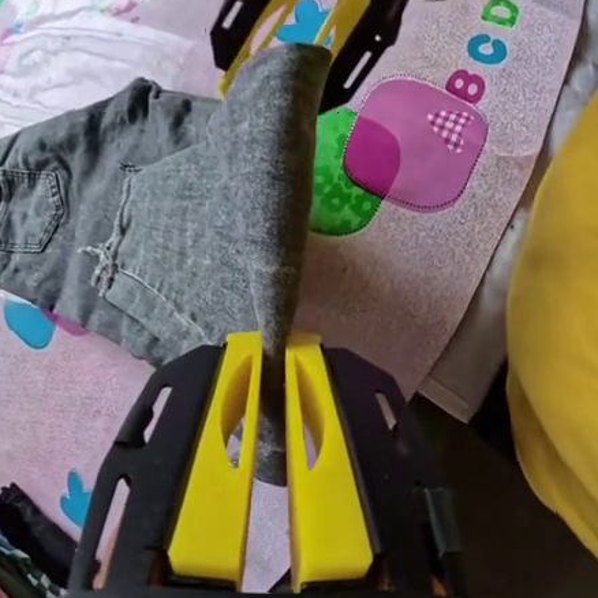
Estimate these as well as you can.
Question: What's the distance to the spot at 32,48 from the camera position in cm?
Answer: 50.1 cm

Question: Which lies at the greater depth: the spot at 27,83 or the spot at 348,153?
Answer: the spot at 27,83

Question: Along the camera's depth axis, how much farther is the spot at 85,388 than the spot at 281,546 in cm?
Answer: 7.3 cm

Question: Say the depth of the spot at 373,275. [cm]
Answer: 36.3 cm

